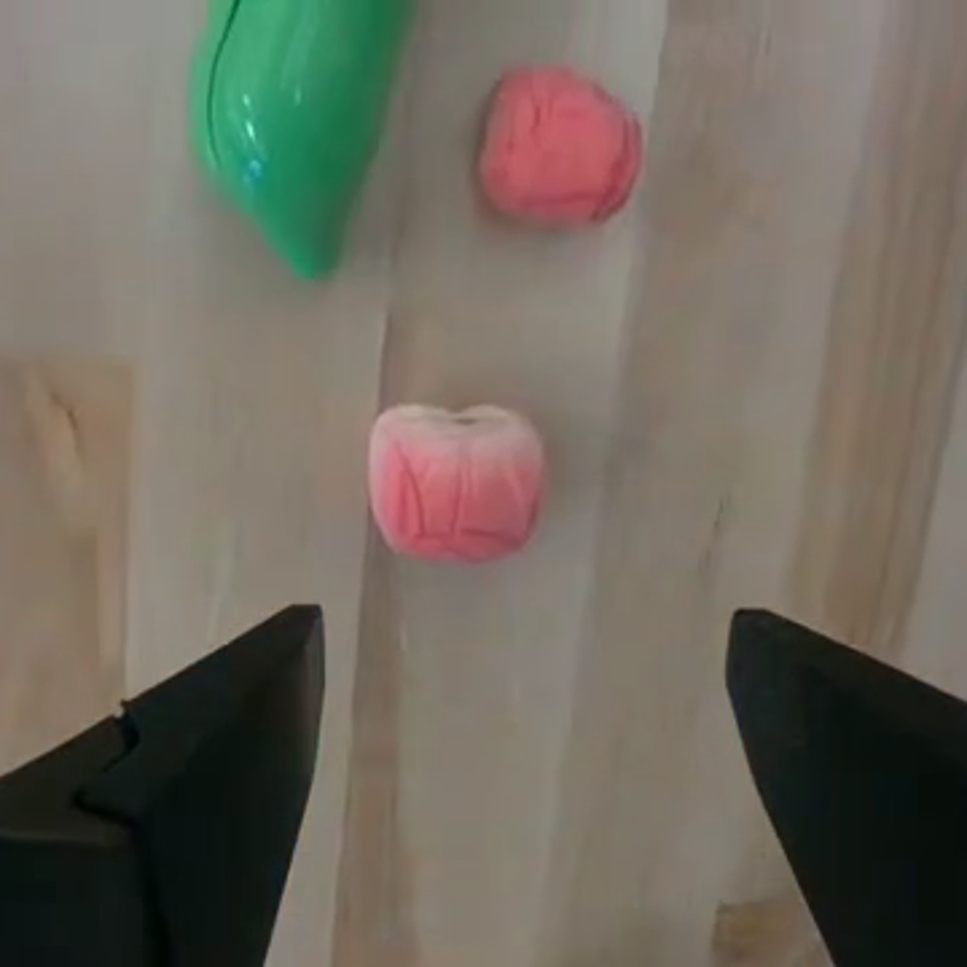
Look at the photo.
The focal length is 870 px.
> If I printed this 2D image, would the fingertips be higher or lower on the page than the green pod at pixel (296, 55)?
Lower.
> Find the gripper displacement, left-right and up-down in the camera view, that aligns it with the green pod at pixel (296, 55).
Left by 3.2 centimetres, then up by 7.2 centimetres.
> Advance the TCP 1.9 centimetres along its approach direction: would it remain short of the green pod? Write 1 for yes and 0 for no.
1
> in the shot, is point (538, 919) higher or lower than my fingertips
Lower.
